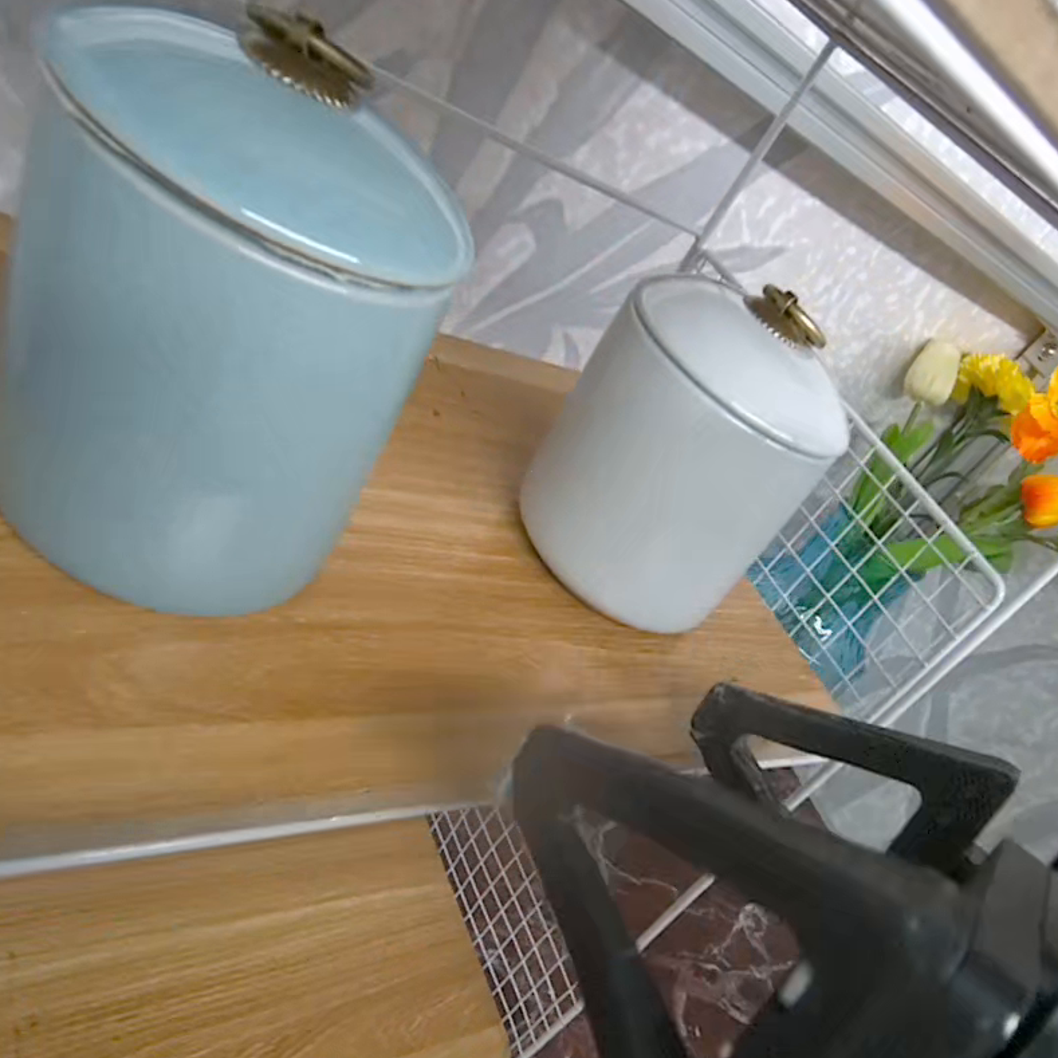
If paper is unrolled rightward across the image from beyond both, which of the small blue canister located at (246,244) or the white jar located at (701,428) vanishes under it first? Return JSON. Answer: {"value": "the small blue canister"}
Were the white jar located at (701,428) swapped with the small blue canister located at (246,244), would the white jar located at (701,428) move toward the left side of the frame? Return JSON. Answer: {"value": "yes"}
